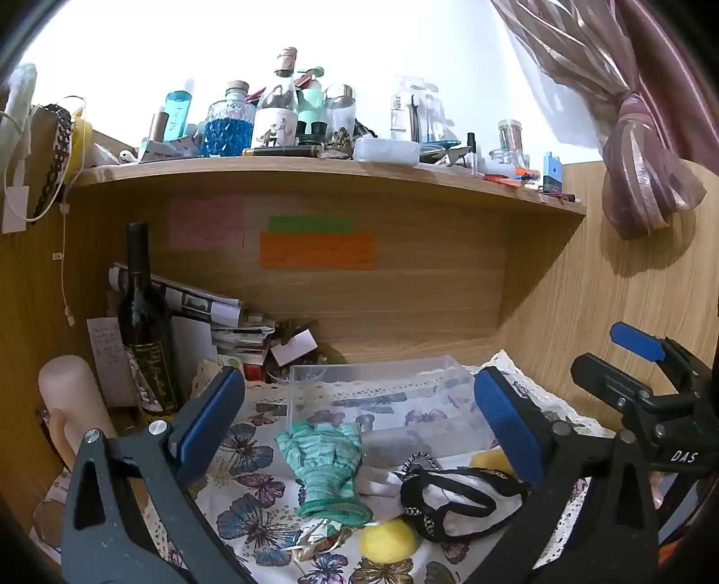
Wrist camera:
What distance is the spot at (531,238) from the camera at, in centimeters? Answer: 48.8
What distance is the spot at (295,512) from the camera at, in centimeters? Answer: 20.9
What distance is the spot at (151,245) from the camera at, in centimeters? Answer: 39.7
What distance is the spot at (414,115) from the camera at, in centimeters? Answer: 41.5
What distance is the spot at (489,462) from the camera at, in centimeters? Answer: 24.3
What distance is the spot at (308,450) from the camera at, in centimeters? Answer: 20.7
